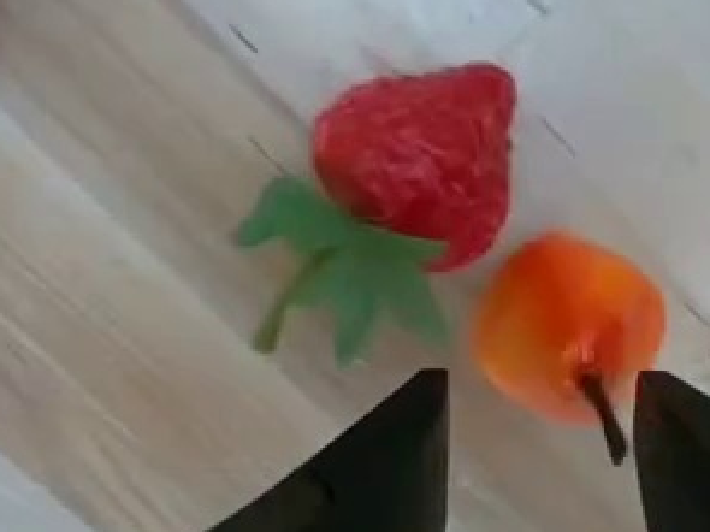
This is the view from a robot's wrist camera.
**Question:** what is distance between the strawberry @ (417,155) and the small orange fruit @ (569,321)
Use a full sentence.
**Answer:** Between the strawberry @ (417,155) and the small orange fruit @ (569,321), the distance is 35mm.

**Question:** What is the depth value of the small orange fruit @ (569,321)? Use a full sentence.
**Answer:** The estimated depth of the small orange fruit @ (569,321) from the camera is 120mm.

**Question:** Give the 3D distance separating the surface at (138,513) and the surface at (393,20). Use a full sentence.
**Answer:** Going straight from the surface at (138,513) to the surface at (393,20) covers 98mm.

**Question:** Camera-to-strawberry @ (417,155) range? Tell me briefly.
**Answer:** The picture puts the strawberry @ (417,155) at a depth of 114mm.

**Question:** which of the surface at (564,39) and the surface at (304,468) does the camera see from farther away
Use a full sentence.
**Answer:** Between the surface at (304,468) and the surface at (564,39), the one that lies farther from the camera is the surface at (564,39).

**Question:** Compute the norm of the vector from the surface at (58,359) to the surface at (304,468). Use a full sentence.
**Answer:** Going straight from the surface at (58,359) to the surface at (304,468) covers 82mm.

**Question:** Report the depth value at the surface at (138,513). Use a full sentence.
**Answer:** In this image, the depth of the surface at (138,513) is roughly 147mm.

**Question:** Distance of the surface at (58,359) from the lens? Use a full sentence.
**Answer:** Seen from the camera, the surface at (58,359) lies at a depth of 144mm.

